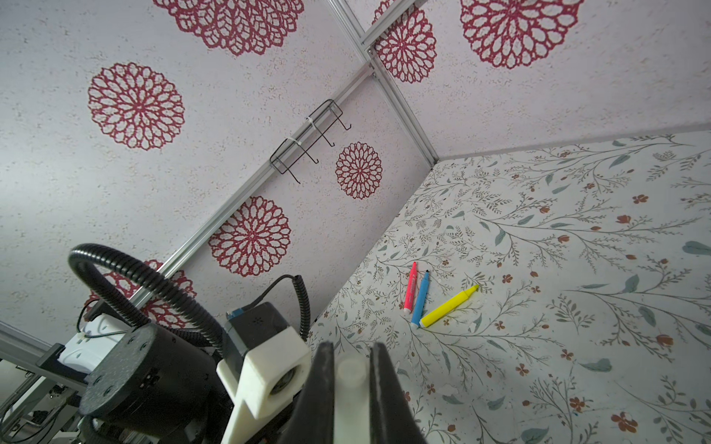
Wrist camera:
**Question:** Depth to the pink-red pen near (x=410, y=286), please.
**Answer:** Approximately 53.8 centimetres.

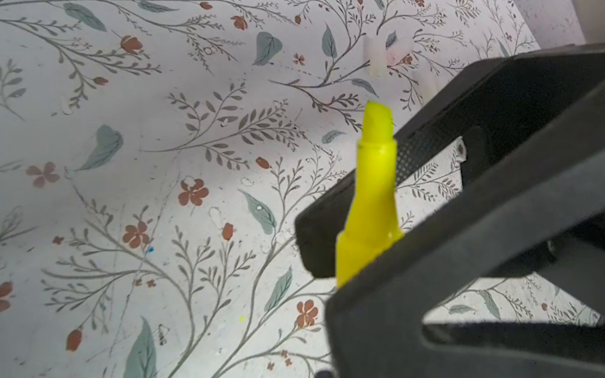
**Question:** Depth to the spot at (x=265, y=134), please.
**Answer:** Approximately 27.9 centimetres.

